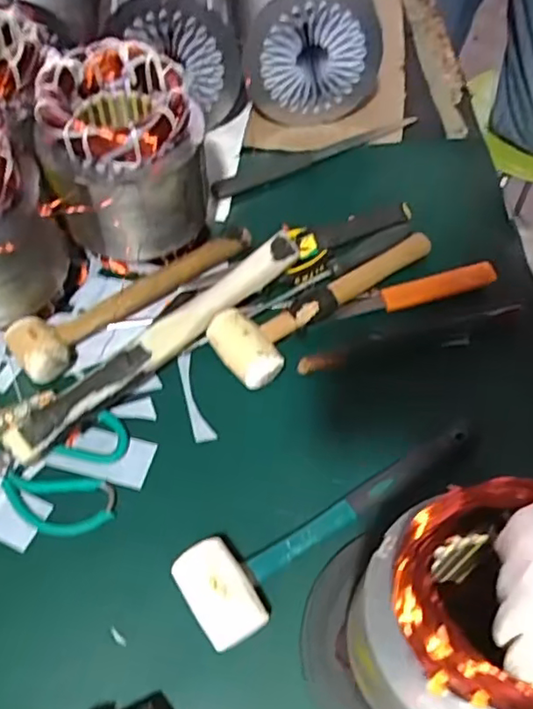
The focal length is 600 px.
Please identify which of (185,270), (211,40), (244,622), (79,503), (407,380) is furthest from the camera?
(211,40)

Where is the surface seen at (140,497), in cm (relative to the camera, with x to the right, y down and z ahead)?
(-11.0, 12.7, 50.8)

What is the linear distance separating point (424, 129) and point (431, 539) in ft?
2.00

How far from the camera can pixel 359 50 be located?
0.73 meters

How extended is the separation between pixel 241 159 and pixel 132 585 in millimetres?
522

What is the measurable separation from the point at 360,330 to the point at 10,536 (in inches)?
14.71

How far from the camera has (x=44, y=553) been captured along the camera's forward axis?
0.48 meters

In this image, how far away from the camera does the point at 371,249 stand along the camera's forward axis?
65.1 cm

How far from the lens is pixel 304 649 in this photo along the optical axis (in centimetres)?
44.7

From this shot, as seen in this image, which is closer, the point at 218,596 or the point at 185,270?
the point at 218,596

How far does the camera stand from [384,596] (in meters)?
0.34

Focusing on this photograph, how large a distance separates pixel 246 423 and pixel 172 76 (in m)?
0.31

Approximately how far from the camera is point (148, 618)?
0.45 metres

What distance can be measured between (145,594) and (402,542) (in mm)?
232

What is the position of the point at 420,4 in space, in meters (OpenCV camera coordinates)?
(0.225, -0.498, 0.962)

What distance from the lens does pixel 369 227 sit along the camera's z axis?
67.3 centimetres

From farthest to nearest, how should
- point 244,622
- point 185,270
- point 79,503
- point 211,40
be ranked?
point 211,40 > point 185,270 > point 79,503 > point 244,622

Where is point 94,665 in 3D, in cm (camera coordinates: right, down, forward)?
(-13.3, 24.1, 42.9)

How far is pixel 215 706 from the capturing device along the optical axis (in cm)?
42.2

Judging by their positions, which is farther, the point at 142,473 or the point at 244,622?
the point at 142,473

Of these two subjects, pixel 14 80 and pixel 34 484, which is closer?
pixel 34 484

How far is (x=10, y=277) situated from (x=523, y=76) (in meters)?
1.07

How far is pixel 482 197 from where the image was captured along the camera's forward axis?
2.370 feet
